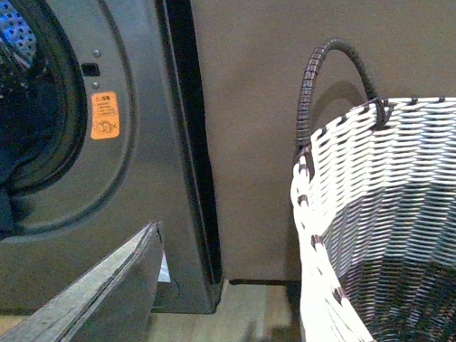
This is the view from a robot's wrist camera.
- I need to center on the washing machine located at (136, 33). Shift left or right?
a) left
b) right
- a
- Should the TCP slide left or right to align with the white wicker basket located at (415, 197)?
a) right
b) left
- a
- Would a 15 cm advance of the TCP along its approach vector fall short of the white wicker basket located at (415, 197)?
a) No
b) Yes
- b
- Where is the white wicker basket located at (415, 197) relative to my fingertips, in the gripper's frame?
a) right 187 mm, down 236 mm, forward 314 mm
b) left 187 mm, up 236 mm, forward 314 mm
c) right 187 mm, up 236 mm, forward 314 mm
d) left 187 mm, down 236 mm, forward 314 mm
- a
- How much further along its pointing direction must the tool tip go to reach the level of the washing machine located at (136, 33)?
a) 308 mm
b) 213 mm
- a
